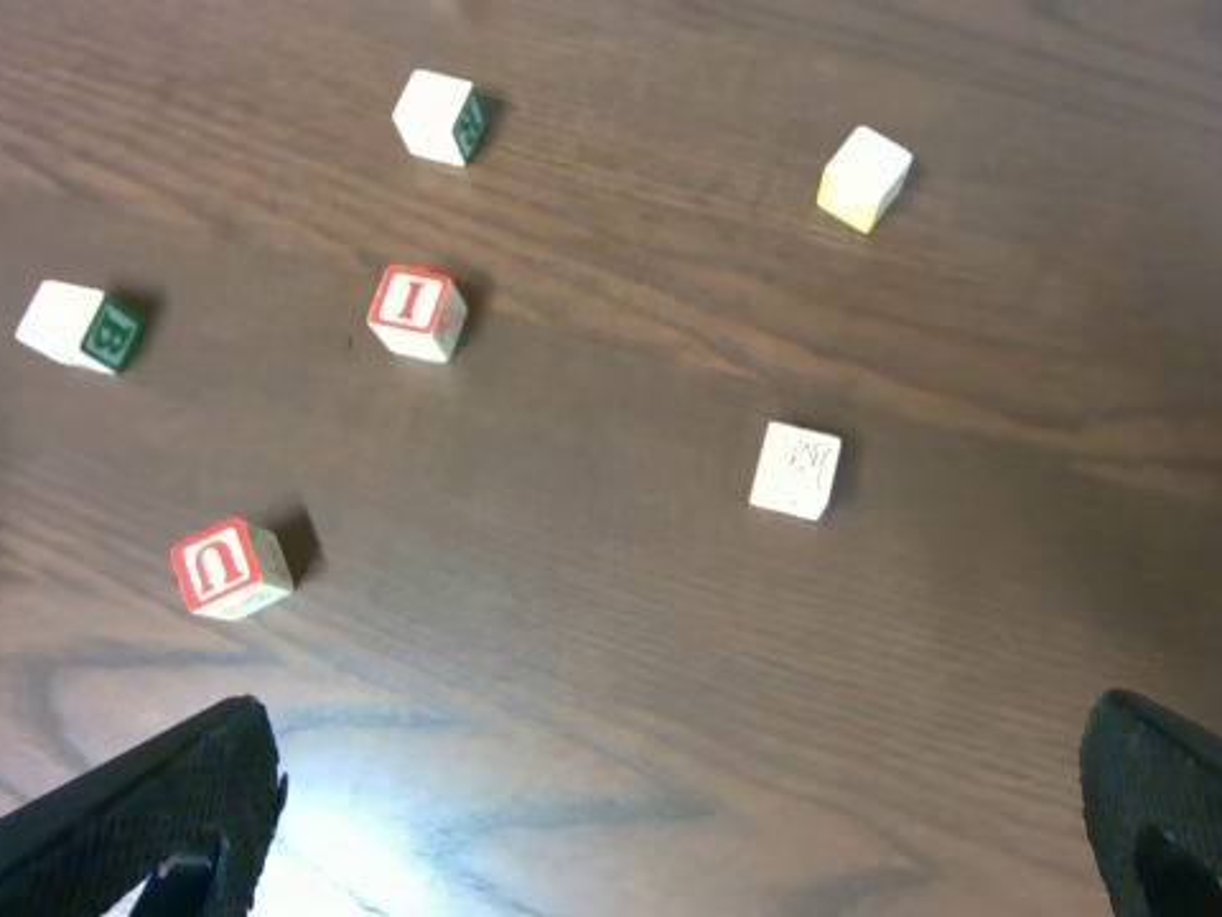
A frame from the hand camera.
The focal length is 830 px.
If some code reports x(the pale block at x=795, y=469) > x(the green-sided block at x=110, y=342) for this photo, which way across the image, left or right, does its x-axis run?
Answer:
right
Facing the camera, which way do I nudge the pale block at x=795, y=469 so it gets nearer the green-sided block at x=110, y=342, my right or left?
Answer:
right
